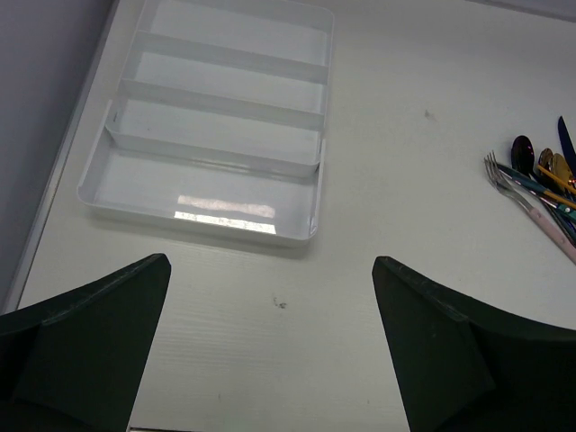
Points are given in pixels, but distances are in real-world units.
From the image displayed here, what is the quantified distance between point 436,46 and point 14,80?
57.7cm

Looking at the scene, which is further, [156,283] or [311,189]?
[311,189]

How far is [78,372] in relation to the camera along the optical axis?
85 millimetres

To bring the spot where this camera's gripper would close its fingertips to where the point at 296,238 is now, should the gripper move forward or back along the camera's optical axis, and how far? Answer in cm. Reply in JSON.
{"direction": "forward", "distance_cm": 26.9}

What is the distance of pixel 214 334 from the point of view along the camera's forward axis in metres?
0.39

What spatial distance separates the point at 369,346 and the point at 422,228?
166mm

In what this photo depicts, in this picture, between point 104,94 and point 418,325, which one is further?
point 104,94

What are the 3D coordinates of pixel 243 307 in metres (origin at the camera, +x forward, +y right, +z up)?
(0.402, -0.047, -0.098)

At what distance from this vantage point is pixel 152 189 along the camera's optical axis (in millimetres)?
428

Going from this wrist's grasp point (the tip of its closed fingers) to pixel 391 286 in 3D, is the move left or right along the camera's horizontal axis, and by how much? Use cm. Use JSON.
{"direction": "right", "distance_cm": 4.4}

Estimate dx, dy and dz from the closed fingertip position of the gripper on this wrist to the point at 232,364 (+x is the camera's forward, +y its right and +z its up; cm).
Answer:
(23.4, -5.1, -13.9)

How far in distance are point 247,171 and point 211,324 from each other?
0.19 meters

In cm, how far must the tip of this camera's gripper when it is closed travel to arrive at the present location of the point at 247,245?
27.7

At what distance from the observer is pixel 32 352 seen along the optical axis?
0.229 ft

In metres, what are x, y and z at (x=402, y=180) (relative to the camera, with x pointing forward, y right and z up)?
(0.475, 0.160, 0.056)

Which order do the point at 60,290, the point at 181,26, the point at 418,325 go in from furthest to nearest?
the point at 181,26, the point at 60,290, the point at 418,325

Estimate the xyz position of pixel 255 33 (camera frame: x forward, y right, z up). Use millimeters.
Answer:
(513, -43, 276)

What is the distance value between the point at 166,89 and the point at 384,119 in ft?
0.99

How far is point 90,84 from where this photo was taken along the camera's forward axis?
0.46 metres

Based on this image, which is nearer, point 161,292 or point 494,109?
point 161,292

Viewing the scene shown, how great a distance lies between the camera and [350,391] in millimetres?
390

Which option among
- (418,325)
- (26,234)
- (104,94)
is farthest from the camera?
(104,94)

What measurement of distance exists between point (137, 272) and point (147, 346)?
0.099ft

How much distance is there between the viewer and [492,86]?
21.34 inches

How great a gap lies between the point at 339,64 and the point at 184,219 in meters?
0.32

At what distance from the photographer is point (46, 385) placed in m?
0.07

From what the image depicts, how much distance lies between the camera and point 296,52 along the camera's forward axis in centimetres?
51.2
